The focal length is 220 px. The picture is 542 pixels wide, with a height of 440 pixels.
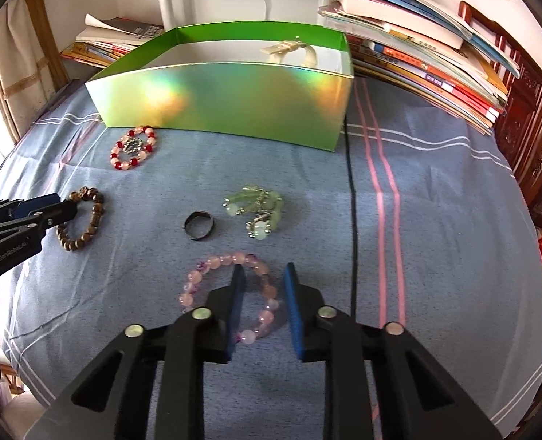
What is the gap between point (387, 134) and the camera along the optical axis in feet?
0.651

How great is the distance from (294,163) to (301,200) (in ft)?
0.118

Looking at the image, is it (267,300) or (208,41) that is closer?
(267,300)

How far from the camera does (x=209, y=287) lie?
125mm

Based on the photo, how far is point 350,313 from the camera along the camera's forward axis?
117 millimetres

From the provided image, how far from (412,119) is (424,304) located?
0.212m

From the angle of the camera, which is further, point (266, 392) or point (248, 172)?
point (248, 172)

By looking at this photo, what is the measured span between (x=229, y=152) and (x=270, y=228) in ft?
0.269

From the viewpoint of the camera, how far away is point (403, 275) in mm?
128

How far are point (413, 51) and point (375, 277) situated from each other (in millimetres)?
285

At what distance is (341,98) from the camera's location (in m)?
0.135

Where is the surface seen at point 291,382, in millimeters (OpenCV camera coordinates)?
(12, 88, 97)

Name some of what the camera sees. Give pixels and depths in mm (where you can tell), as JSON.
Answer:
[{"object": "pink bead bracelet", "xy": [238, 258]}, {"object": "green box", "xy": [227, 98], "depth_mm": 156}]

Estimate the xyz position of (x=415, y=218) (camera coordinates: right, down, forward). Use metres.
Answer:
(0.112, 0.000, 0.148)

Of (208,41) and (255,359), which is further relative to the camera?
(208,41)

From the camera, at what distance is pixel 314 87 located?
0.133m

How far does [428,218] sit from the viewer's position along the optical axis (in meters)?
0.148

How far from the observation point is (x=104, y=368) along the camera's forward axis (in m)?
0.042
